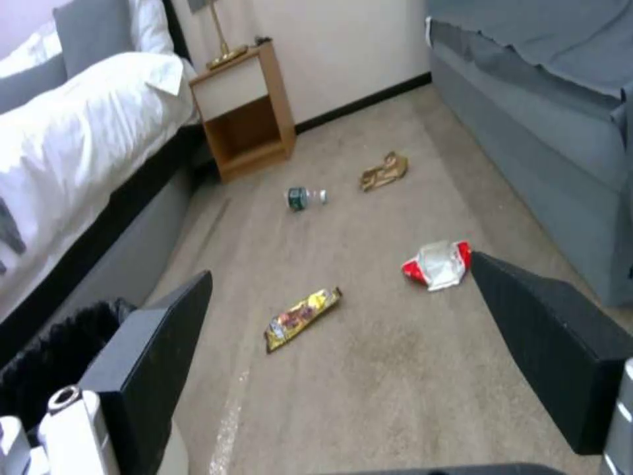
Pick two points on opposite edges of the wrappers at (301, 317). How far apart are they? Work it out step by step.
True size ≈ 6.3 cm
Edges: (293, 306), (307, 326)
Size in the image = √((307 - 293)² + (326 - 306)²) = 24 px
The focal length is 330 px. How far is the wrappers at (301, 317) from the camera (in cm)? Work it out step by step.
Depth = focal length · true size / size in the image = 330 · 6.3 / 24 = 86.6 cm
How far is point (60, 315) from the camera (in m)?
0.871
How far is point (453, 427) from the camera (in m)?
0.518
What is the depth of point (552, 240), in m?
0.712
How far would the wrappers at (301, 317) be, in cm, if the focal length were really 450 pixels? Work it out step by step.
Depth = focal length · true size / size in the image = 450 · 6.3 / 24 = 118.1 cm
